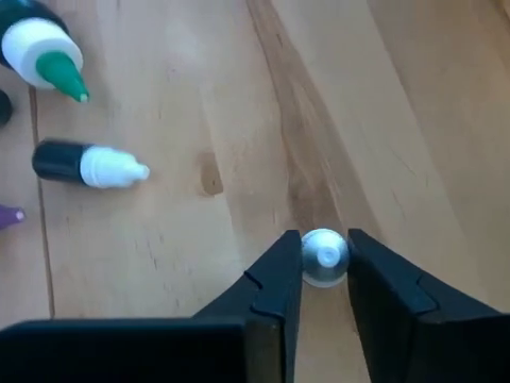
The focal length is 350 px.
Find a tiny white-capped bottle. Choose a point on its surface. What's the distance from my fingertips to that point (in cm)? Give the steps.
Where the fingertips would meet: pixel (331, 247), depth ≈ 10.9 cm
Tiny white-capped bottle: pixel (100, 166), depth ≈ 14.4 cm
Ahead = object depth - fingertip depth = 14.4 - 10.9 = 3.5 cm
Right of the fingertips ≈ -9.3 cm
Down from the fingertips ≈ -2.8 cm
Distance = sqrt(ahead^2 + right^2 + down^2) = sqrt(3.5^2 + (-9.3)^2 + (-2.8)^2) = 10.3 cm
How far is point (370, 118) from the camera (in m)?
0.15
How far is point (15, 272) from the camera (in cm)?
15.4
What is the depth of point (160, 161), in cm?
15.8
